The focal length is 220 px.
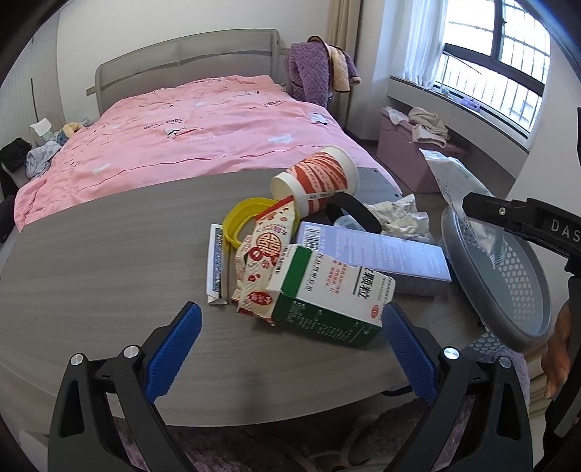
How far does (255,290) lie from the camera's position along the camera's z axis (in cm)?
16.4

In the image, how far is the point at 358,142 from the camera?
1936 mm

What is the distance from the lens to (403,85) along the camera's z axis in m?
1.338

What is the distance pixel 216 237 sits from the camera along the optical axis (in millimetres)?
210

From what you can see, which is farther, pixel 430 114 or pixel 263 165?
pixel 430 114

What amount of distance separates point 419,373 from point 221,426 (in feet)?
0.438

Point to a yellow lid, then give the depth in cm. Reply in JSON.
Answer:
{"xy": [243, 218], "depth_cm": 24.3}

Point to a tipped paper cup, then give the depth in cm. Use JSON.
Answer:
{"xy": [316, 178], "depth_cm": 21.8}

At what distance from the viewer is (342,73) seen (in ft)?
3.663

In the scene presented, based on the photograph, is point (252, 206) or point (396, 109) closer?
point (252, 206)

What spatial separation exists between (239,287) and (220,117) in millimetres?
832

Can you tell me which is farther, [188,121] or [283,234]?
[188,121]

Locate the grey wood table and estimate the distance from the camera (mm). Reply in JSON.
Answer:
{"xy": [109, 261], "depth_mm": 193}

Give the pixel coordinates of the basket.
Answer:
[508,276]

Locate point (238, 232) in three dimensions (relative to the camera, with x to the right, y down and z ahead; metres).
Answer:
(-0.056, -0.016, 0.230)

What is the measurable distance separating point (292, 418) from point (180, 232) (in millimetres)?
213

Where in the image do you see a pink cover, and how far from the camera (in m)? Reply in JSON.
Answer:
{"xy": [203, 131], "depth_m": 0.648}

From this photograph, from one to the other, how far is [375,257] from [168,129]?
87.1 cm

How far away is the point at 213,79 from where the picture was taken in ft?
4.815

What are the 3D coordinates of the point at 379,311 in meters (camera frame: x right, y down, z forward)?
(0.061, 0.044, 0.143)

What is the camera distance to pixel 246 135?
0.636 meters

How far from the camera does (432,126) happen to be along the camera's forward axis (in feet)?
3.731

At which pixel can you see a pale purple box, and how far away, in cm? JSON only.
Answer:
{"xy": [378, 254], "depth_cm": 18.5}
